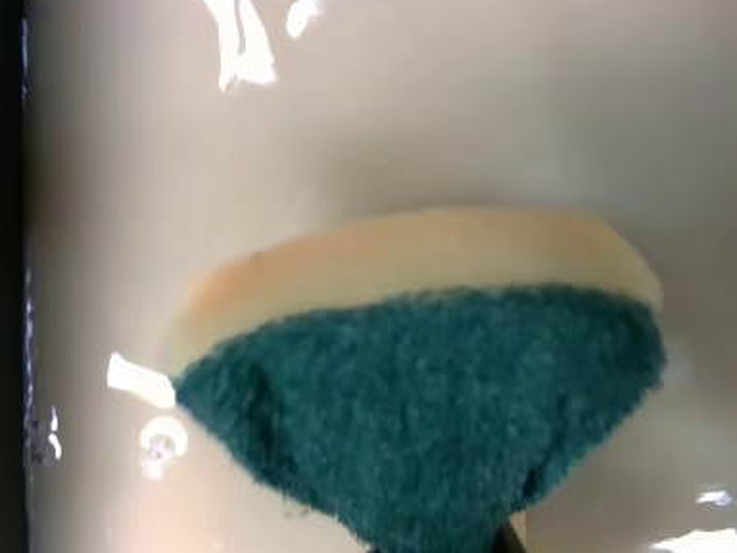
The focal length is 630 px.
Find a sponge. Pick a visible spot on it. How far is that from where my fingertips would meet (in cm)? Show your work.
Where the fingertips would meet: at (443, 542), depth: about 9.5 cm
Sponge: at (413, 358), depth: about 8.6 cm
Ahead = object depth - fingertip depth = 8.6 - 9.5 = -0.9 cm
Right of the fingertips: about -0.4 cm
Down from the fingertips: about -2.9 cm
Total distance = sqrt(ahead^2 + right^2 + down^2) = sqrt((-0.9)^2 + (-0.4)^2 + (-2.9)^2) = 3.1 cm
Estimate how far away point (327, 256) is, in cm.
9.6
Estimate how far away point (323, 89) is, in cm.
9.1
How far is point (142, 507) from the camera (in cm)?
12.2
